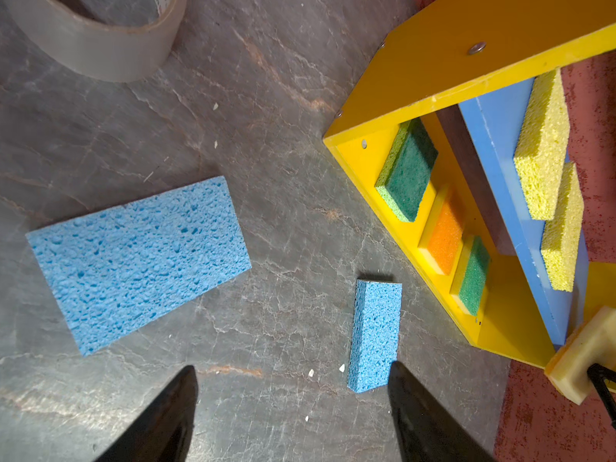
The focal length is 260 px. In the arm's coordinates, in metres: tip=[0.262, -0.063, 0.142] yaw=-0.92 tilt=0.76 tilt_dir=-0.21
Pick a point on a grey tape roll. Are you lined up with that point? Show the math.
Grey tape roll: pixel (106, 43)
Spot straight below the gripper: (192, 303)
Gap right in the picture ~ -0.053 m
Gap up in the picture ~ 0.146 m
Picture right, in the arm's axes = (cos(yaw), sin(yaw)) = (cos(-0.92), sin(-0.92)) = (0.606, -0.796)
Picture up, in the arm's axes = (-sin(yaw), cos(yaw)) = (0.796, 0.606)
Move = gap right * picture right + gap up * picture up = -0.053 * (0.606, -0.796) + 0.146 * (0.796, 0.606) = (0.084, 0.131) m
New position = tip + move = (0.262, -0.063) + (0.084, 0.131) = (0.346, 0.068) m
Distance to move = sqrt(0.084**2 + 0.131**2) = 0.156 m
Lined up (within 0.02 m)? 0.156 >= 0.02, so no
